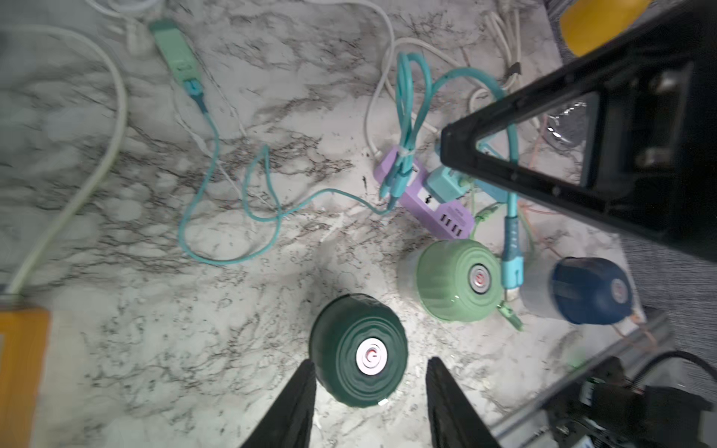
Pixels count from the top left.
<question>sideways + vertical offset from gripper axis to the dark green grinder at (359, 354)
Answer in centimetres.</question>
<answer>Shift 0.6 cm to the left and 8.5 cm down.</answer>
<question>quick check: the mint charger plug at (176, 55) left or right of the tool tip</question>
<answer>I'm going with left.</answer>
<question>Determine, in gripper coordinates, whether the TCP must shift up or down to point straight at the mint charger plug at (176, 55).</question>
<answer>In the gripper's frame, the vertical direction toward the mint charger plug at (176, 55) is up.</answer>
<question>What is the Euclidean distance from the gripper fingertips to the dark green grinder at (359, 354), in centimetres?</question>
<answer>Distance is 11.2 cm.</answer>
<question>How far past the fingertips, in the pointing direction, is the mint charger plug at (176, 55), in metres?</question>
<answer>About 0.253 m along the axis.</answer>
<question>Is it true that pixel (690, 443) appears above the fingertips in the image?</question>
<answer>No.</answer>
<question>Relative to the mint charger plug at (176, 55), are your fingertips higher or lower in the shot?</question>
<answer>In the shot, the fingertips appear lower than the mint charger plug at (176, 55).</answer>
